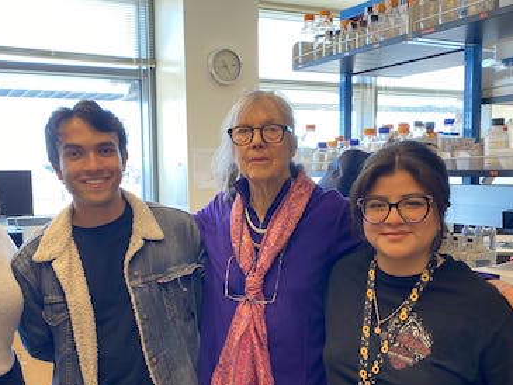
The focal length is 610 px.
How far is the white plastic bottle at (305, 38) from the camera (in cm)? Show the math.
Opposite edges: (312, 13), (297, 63)
Physical span ~ 23.9 cm
Span in the image = sqrt((312 - 297)**2 + (63 - 13)**2) = 52 px
Depth = focal length * physical span / span in the image = 610 * 23.9 / 52 = 280.4 cm
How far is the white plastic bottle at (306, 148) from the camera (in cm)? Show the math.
Opposite edges: (309, 123), (306, 167)
Physical span ~ 21.9 cm
Span in the image = sqrt((309 - 306)**2 + (167 - 123)**2) = 44 px
Depth = focal length * physical span / span in the image = 610 * 21.9 / 44 = 303.6 cm
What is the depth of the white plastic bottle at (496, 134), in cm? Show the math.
Opposite edges: (492, 118), (492, 152)
Physical span ~ 11.5 cm
Span in the image = 152 - 118 = 34 px
Depth = focal length * physical span / span in the image = 610 * 11.5 / 34 = 206.3 cm
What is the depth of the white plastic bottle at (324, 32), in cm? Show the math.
Opposite edges: (324, 10), (322, 58)
Physical span ~ 21.3 cm
Span in the image = sqrt((324 - 322)**2 + (58 - 10)**2) = 48 px
Depth = focal length * physical span / span in the image = 610 * 21.3 / 48 = 270.7 cm
